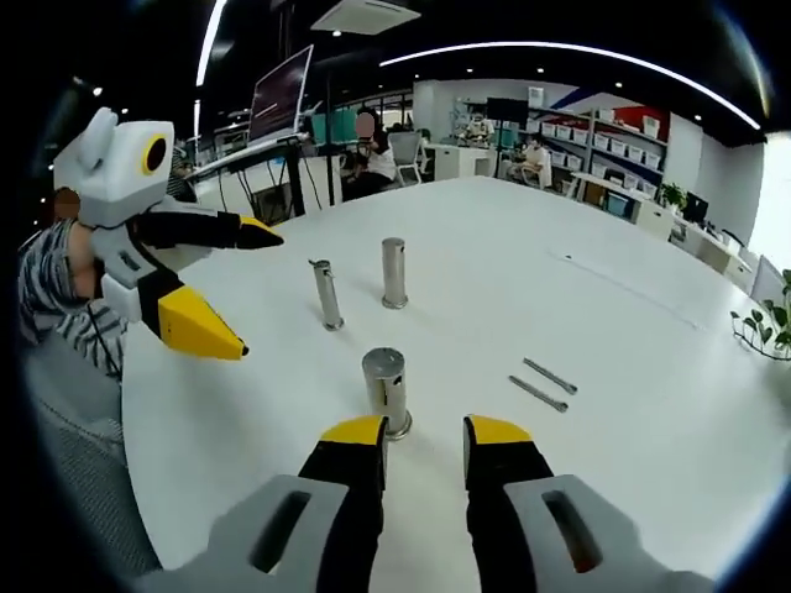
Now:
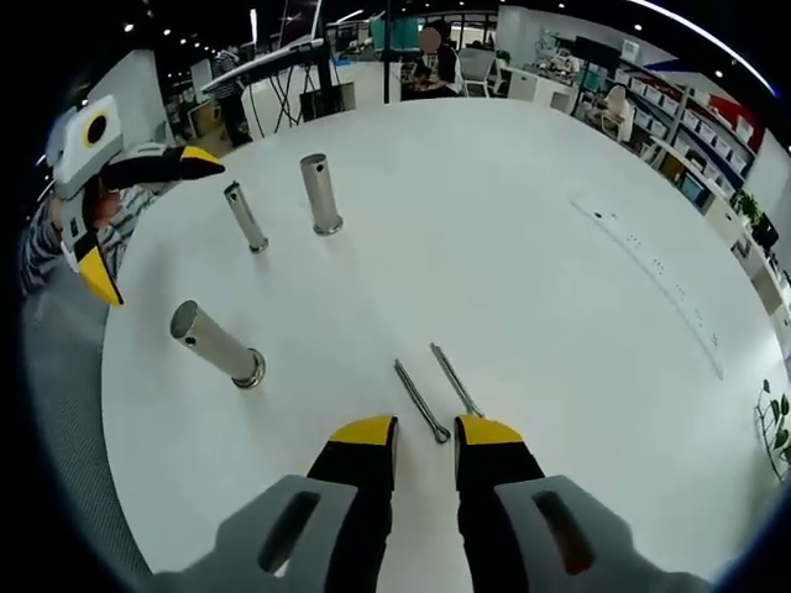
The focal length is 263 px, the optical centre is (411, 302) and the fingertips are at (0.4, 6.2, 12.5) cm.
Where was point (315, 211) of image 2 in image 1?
[389, 288]
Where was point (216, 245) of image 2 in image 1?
[288, 325]
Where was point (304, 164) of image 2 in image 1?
[386, 246]
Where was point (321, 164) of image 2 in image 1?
[403, 246]
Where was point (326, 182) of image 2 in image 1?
[401, 262]
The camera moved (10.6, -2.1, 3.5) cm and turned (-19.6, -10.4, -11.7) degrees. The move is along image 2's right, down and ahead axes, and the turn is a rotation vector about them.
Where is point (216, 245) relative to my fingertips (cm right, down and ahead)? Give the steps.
Match in image 1: (288, 325)
Lens distortion: too large to triangulate
Depth ≈ 20.0 cm
Right of the camera ≈ -19.0 cm
Down from the camera ≈ -5.6 cm
Offset = (right, down, depth) − fingertips = (-19.0, -5.6, 20.0) − (0.4, 6.2, 12.5) = (-19.4, -11.8, 7.5) cm
Between the fingers? no
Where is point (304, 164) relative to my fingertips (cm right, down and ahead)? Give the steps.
Match in image 1: (386, 246)
Lens distortion: too large to triangulate
Depth ≈ 15.2 cm
Right of the camera ≈ -7.4 cm
Down from the camera ≈ -9.5 cm
Offset = (right, down, depth) − fingertips = (-7.4, -9.5, 15.2) − (0.4, 6.2, 12.5) = (-7.8, -15.7, 2.7) cm
Between the fingers? no
